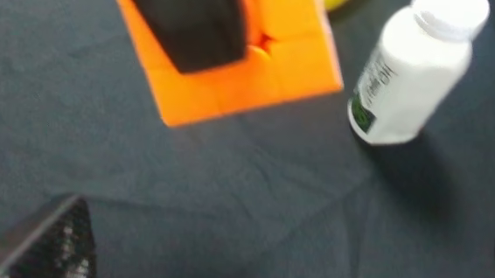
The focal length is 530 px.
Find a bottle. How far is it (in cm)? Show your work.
Pixel: (415, 70)
Endpoints: (378, 41), (458, 81)
Size in pixels = √((458 − 378)² + (81 − 41)²) = 89 px
True size ≈ 5.6 cm
Depth = focal length × true size ÷ size in pixels = 530 × 5.6 ÷ 89 = 33.3 cm
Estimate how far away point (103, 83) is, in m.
0.42
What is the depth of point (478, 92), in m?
0.47
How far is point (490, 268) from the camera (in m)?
0.39
